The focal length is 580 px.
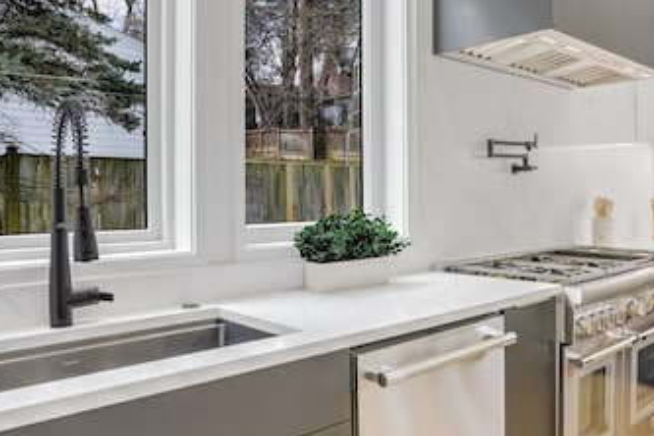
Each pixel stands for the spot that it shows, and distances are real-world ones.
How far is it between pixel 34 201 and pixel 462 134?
157 cm

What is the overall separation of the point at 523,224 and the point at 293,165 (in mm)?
1238

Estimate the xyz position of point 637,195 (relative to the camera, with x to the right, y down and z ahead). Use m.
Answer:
(2.00, -0.14, 3.43)

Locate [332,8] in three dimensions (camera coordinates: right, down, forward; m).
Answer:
(0.03, -0.82, 2.23)

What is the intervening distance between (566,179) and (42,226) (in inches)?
94.7

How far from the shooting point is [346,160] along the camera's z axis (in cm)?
228

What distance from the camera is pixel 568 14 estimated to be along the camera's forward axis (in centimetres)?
195

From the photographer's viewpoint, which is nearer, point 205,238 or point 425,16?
point 205,238

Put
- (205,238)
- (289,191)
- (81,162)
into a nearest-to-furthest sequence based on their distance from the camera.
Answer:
(81,162) → (205,238) → (289,191)

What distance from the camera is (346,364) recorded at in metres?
1.34

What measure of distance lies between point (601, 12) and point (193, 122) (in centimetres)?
161

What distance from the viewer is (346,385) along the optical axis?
1.34m

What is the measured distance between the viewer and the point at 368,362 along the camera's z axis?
4.47 feet

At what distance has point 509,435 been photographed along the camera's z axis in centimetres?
172

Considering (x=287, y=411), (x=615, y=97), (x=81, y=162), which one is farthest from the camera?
(x=615, y=97)

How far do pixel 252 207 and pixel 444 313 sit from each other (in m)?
0.81

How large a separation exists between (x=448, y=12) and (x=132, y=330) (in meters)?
1.62

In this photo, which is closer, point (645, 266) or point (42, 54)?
point (42, 54)

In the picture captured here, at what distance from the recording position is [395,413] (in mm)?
1429

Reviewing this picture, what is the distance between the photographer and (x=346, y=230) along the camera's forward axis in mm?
1932

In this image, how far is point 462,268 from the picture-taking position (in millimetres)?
2244

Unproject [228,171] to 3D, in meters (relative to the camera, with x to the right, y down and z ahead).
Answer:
(-0.29, -0.15, 1.84)

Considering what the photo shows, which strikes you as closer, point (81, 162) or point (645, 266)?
point (81, 162)
